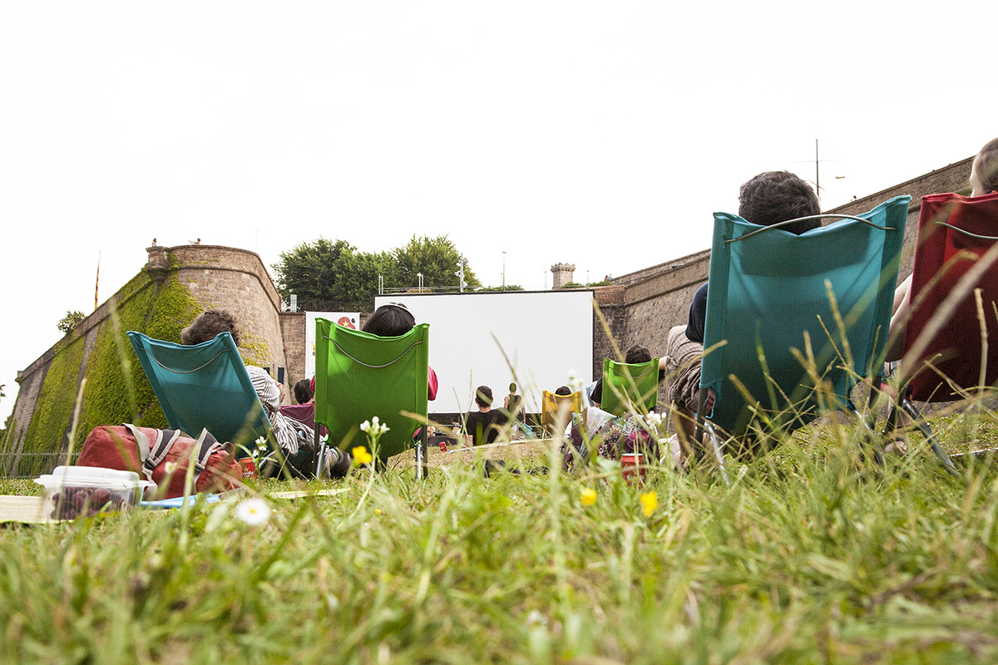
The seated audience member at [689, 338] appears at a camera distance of 249.4 centimeters.
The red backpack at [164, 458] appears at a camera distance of 207.4 centimeters.
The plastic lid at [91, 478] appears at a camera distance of 161.1 centimeters.
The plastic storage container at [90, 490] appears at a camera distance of 158.3 centimeters.
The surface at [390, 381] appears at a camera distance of 353.7 centimeters.
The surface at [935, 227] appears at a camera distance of 189.5 centimeters.
